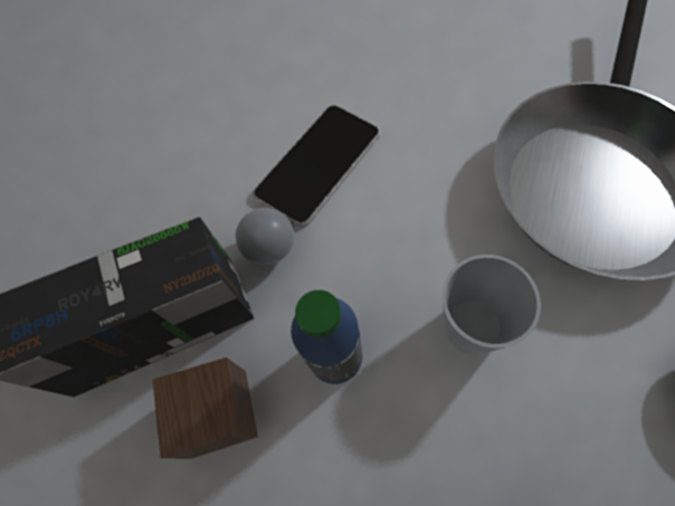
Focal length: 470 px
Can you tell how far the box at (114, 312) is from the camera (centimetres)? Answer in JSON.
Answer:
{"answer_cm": 37.3}
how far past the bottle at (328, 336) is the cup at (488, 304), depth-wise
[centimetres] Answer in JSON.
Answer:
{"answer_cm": 12.0}
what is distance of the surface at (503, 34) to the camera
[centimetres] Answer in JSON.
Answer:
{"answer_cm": 60.3}
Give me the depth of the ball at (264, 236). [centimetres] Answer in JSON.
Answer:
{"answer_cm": 44.6}
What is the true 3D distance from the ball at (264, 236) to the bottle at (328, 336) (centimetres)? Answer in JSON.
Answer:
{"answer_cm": 15.3}
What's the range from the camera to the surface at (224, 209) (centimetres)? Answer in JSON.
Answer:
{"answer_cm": 52.5}
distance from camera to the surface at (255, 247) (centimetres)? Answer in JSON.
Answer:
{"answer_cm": 44.9}
